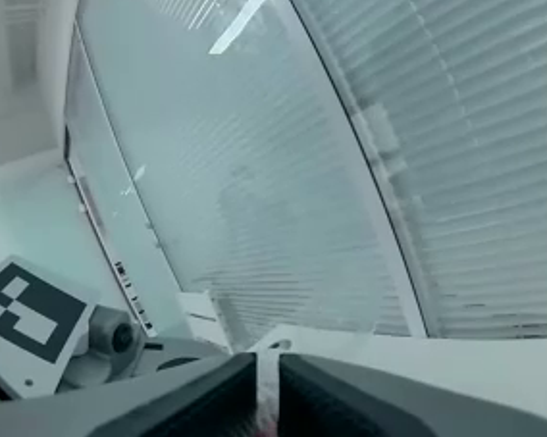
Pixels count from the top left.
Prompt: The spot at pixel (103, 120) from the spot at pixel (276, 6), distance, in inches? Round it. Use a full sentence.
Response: From the spot at pixel (103, 120) to the spot at pixel (276, 6) it is 46 in.

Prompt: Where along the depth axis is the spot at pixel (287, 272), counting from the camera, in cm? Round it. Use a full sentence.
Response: The spot at pixel (287, 272) has a depth from the camera of 69 cm.

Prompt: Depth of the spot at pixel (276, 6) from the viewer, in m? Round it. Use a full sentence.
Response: Measured from the camera, the spot at pixel (276, 6) is 0.43 m away.

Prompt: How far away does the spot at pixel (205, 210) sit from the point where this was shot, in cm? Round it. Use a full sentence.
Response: The spot at pixel (205, 210) appears at a camera distance of 86 cm.

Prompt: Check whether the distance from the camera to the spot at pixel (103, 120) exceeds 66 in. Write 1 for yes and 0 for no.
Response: 0

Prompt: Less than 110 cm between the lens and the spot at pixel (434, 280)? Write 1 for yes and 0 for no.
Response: 1

